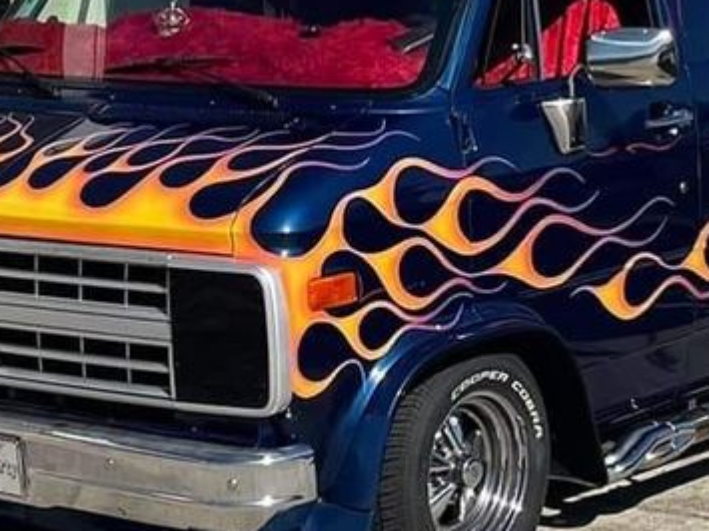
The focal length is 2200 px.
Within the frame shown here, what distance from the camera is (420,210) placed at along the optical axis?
613 centimetres

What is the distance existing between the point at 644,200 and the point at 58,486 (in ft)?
6.72

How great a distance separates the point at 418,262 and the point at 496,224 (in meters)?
0.36

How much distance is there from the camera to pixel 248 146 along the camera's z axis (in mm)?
6167

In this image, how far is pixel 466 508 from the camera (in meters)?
6.45

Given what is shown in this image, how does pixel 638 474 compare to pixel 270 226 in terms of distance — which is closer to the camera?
pixel 270 226

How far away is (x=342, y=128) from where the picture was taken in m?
6.21

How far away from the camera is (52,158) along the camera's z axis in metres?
6.38

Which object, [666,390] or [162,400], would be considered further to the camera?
[666,390]

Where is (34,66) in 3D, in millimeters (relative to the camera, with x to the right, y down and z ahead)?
(-1030, -641, 7110)

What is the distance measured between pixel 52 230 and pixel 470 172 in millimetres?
1190

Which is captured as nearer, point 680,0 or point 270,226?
point 270,226

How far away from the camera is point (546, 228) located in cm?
652

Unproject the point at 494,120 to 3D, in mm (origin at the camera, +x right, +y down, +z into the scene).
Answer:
(409, -424, 6407)

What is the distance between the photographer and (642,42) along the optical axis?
21.3 feet

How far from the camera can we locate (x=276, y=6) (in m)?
6.72

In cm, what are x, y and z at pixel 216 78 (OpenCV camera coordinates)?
(-41, -56, 662)

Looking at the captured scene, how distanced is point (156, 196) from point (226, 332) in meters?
0.45

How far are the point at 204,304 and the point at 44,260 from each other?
0.60m

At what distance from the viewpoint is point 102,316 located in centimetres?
607

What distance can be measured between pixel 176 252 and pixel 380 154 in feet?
2.09
